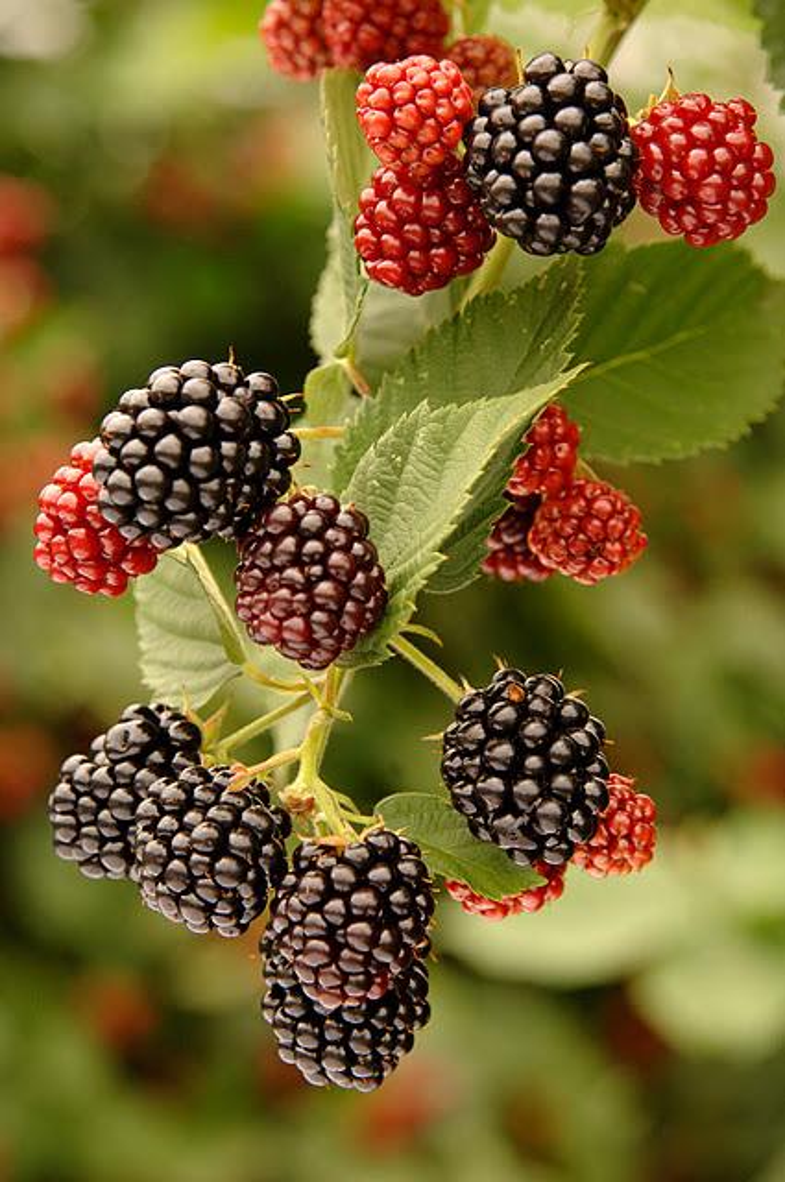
Does a 4 centimeters opening suffice to grasp the ripe black blackberry @ 194,455 across its width? Answer yes or no.
yes
depth from camera for the green leaf @ 431,492
Use cm. Round it.
~28 centimeters
Find the distance between the ripe black blackberry @ 194,455 and the camera. Use cm. Round it.
~28 centimeters
